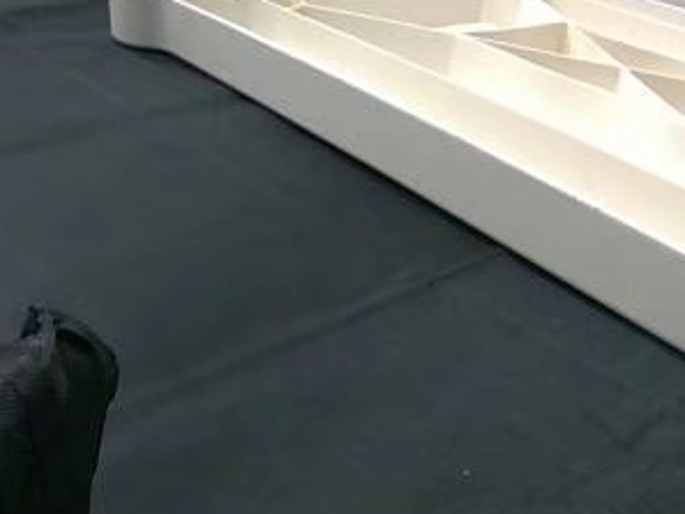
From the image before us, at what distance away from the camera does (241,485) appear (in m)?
0.244

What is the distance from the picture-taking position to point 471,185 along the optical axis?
399mm

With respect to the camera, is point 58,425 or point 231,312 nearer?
point 58,425

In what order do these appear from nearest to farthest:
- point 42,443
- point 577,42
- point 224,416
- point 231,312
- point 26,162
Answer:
point 42,443 → point 224,416 → point 231,312 → point 26,162 → point 577,42

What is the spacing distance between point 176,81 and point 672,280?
0.300 meters

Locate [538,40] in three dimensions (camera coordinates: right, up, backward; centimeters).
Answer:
(12.5, 13.7, -59.3)

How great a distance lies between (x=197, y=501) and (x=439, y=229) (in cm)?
18.7

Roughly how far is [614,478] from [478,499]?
0.041m

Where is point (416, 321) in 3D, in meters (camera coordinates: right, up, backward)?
(0.026, -0.022, -0.323)

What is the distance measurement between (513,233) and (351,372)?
12.2cm

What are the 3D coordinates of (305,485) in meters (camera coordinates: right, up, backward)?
(-0.009, -0.059, -0.246)

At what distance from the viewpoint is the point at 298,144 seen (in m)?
0.458

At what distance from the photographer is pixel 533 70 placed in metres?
0.507

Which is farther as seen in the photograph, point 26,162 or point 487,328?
point 26,162

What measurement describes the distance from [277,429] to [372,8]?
0.440m

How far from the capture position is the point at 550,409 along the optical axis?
285 mm

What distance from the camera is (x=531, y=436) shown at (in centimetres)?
27.3

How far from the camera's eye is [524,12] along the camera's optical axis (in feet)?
2.229

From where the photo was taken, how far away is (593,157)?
0.402 metres

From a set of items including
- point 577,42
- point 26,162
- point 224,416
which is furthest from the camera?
point 577,42

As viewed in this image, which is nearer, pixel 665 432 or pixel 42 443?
pixel 42 443

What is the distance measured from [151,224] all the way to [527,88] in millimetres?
237

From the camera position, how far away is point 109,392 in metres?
0.103
